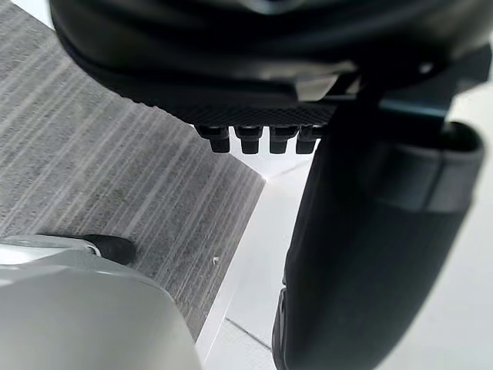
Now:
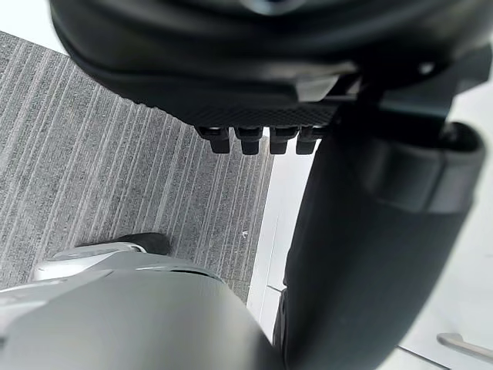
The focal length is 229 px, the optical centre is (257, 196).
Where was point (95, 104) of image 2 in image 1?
[105, 105]
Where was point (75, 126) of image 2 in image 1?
[79, 120]
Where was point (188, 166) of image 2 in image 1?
[177, 181]
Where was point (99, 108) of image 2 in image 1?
[108, 110]
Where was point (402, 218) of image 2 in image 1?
on the gripper
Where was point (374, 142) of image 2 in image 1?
on the gripper
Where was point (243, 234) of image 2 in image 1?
[214, 260]
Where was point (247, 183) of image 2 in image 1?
[230, 211]
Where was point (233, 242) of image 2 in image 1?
[202, 266]
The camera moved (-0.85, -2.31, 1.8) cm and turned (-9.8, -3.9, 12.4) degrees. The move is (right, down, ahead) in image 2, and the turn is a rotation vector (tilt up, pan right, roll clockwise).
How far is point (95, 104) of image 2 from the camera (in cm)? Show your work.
Match in image 1: (105, 105)
Lens distortion: small
With the camera's turn undone = (105, 105) rotated by (9.8, 3.9, -12.4) degrees = (96, 97)
Shift in y = 97 - 104 = -7 px, too small to triangulate
Estimated depth ≈ 54.6 cm
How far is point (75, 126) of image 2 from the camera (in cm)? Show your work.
Match in image 1: (79, 120)
Lens distortion: small
With the camera's turn undone = (79, 120) rotated by (9.8, 3.9, -12.4) degrees = (77, 119)
Shift in y = 119 - 126 = -7 px, too small to triangulate
Estimated depth ≈ 52.3 cm
